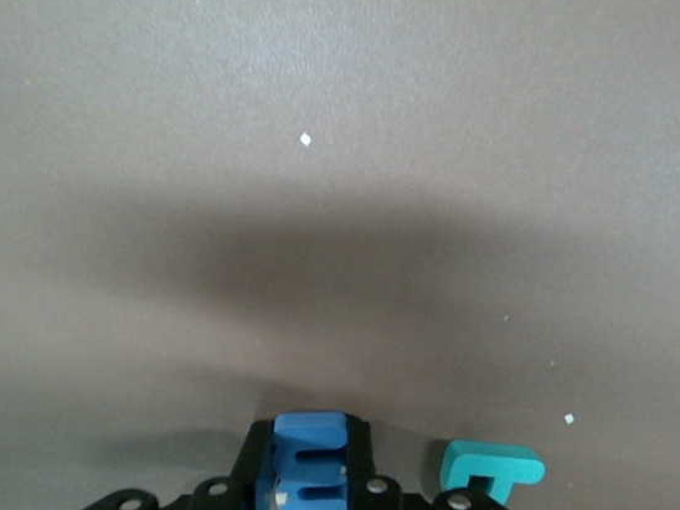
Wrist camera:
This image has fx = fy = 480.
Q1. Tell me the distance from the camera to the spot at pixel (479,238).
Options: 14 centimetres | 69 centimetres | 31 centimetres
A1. 14 centimetres

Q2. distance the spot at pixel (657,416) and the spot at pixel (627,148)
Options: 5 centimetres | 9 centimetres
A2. 9 centimetres

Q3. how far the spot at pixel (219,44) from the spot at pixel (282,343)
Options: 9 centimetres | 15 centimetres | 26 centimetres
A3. 9 centimetres

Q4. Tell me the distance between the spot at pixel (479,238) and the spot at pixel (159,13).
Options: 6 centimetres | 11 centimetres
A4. 11 centimetres

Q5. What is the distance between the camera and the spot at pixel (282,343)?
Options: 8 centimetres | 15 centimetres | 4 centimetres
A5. 15 centimetres

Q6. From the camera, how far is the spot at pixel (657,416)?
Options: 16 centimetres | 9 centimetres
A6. 16 centimetres

